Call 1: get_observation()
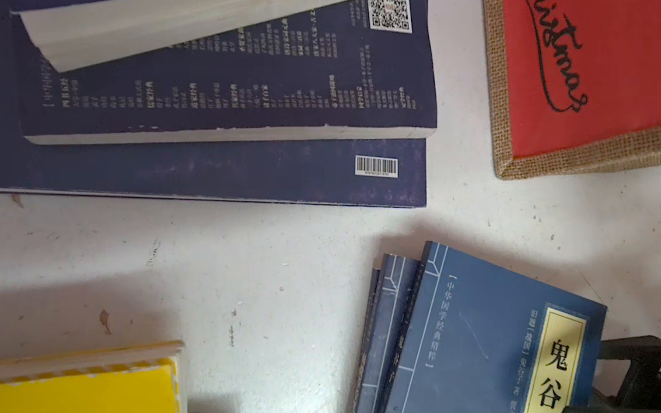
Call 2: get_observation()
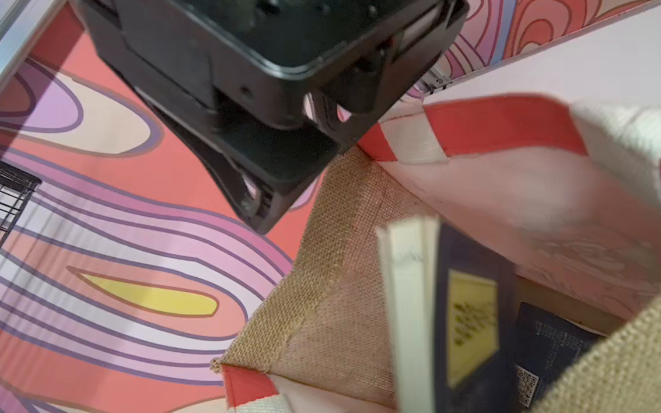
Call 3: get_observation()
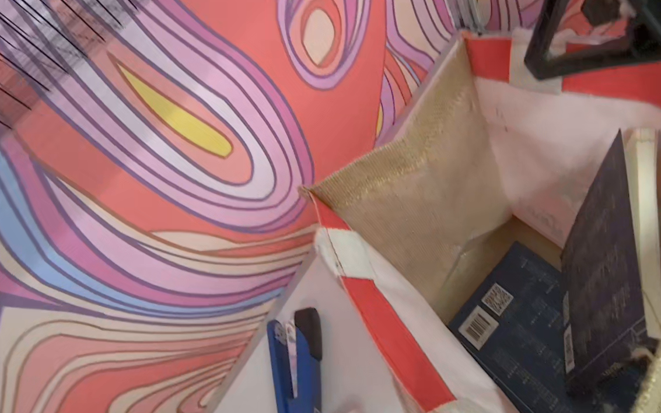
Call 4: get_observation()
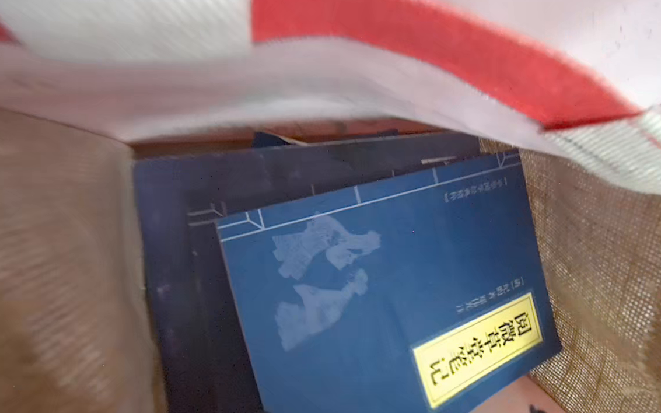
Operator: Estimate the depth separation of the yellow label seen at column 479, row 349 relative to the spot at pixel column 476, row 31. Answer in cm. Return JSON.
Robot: {"result_cm": 13.2}
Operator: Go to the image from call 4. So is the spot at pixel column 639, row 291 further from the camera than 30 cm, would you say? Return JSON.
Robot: {"result": false}
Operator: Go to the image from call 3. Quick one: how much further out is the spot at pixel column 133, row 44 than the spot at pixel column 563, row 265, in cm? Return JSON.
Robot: {"result_cm": 8.2}
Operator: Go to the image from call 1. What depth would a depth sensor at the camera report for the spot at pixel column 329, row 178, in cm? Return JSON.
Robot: {"result_cm": 21.2}
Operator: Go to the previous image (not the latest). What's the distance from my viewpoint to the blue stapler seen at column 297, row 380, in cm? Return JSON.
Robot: {"result_cm": 46.8}
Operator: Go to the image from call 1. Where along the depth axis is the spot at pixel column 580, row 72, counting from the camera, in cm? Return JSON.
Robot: {"result_cm": 19.5}
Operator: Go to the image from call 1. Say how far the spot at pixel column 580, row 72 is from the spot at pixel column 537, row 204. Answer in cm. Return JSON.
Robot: {"result_cm": 9.0}
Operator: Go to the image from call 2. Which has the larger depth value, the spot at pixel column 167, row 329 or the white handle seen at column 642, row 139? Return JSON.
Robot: {"result": "spot at pixel column 167, row 329"}
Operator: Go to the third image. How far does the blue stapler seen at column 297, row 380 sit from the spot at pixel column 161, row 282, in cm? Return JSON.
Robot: {"result_cm": 19.9}
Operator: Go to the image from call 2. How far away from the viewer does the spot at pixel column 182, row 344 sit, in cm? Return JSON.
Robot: {"result_cm": 48.9}
